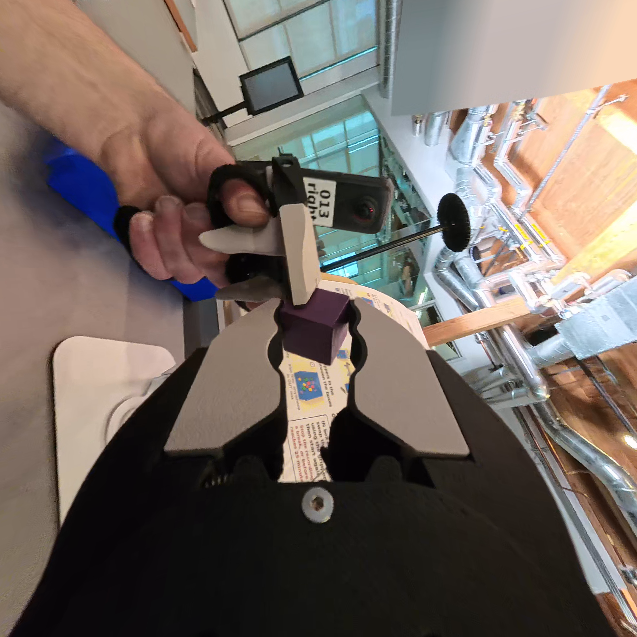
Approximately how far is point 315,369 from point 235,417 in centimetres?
24.6

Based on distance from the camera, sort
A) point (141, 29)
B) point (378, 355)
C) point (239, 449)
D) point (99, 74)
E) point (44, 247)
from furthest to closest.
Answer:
point (141, 29), point (44, 247), point (99, 74), point (378, 355), point (239, 449)

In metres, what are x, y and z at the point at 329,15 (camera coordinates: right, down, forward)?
(0.162, -4.285, 3.775)

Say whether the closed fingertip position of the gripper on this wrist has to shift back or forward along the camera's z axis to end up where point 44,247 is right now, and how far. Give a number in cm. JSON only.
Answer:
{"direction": "forward", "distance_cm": 13.5}

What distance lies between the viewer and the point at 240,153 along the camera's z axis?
15.796 ft

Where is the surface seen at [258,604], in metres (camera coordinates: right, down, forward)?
(-0.009, 0.041, 0.039)

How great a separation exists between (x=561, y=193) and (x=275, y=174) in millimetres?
3790

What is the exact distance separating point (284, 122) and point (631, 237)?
15.765ft

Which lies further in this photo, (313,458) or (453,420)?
(313,458)

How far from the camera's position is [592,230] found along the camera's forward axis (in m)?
2.543

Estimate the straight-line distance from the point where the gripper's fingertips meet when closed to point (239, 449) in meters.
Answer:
0.091

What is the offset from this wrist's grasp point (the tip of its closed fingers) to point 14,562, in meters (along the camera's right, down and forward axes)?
(-0.214, 0.180, 0.044)

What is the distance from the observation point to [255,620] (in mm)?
37

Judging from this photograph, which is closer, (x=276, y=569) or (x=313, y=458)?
(x=276, y=569)

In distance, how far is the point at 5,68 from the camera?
13.6 centimetres

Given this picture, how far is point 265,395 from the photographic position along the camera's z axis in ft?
0.247

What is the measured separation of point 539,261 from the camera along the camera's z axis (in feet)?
8.071

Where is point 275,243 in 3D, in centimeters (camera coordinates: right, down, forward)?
(-2.2, -3.9, 13.8)

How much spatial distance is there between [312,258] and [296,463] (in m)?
0.201

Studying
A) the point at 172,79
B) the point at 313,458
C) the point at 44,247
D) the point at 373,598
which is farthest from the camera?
the point at 172,79

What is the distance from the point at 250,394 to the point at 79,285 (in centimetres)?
34.5

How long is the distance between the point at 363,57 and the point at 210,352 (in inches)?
233.51

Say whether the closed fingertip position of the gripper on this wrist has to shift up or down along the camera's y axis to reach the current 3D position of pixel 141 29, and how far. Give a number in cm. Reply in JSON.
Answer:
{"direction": "up", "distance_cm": 86.2}

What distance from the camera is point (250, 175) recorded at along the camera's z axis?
145 mm

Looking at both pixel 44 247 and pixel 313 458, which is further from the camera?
pixel 44 247

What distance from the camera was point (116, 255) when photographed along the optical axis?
37.4cm

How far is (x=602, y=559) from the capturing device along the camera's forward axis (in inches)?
119.96
